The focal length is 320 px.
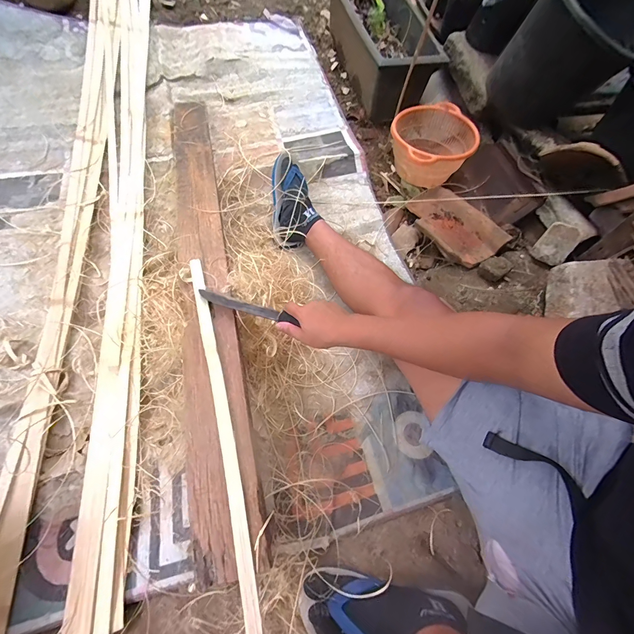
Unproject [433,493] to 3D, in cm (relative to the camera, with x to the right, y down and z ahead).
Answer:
(21.5, 32.7, 59.7)

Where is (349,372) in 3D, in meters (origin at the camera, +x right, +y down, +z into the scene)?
(0.072, 0.123, 0.712)

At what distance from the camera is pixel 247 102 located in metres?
1.127

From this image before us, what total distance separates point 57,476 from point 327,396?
1.719 feet

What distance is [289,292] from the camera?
2.556 ft

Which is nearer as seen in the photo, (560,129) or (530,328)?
(530,328)

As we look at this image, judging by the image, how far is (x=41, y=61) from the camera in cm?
109.1

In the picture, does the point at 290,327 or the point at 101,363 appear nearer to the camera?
the point at 290,327

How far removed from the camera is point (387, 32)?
111.2cm

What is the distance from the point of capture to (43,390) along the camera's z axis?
2.141ft

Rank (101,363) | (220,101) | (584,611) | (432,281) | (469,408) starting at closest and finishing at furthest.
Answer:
(584,611)
(469,408)
(101,363)
(432,281)
(220,101)

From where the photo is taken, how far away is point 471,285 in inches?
32.40

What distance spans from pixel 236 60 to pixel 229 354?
3.802 feet

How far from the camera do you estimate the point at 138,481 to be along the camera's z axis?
58.9 centimetres

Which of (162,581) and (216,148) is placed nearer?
(162,581)

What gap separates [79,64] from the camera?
1129 millimetres

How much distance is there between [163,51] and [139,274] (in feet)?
3.081

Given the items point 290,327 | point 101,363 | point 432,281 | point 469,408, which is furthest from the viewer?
point 432,281

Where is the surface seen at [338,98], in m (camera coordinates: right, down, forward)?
(0.077, -0.785, 1.158)

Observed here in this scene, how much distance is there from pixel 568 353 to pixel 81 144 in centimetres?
129.3

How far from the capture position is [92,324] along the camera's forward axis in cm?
78.1

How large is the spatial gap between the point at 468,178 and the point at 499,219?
170 millimetres

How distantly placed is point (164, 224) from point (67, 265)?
0.253m
